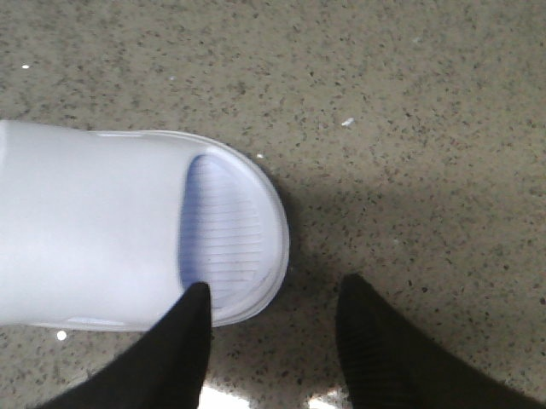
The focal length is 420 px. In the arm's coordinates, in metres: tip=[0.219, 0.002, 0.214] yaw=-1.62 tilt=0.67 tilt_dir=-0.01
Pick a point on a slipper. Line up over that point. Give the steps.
Slipper: at (137, 231)
Spot straight below the gripper: (284, 318)
Error right in the image ≈ -0.060 m
Error up in the image ≈ 0.036 m
Image right, in the arm's axes = (cos(yaw), sin(yaw)) = (cos(-1.62), sin(-1.62)) = (-0.049, -0.999)
Image up, in the arm's axes = (-sin(yaw), cos(yaw)) = (0.999, -0.049)
Move = error right * image right + error up * image up = -0.060 * (-0.049, -0.999) + 0.036 * (0.999, -0.049) = (0.039, 0.058) m
Goal = tip + move = (0.219, 0.002) + (0.039, 0.058) = (0.258, 0.060) m
Length of the move = sqrt(0.039^2 + 0.058^2) = 0.070 m
Lined up before moving (within 0.02 m)? 0.070 >= 0.02, so no
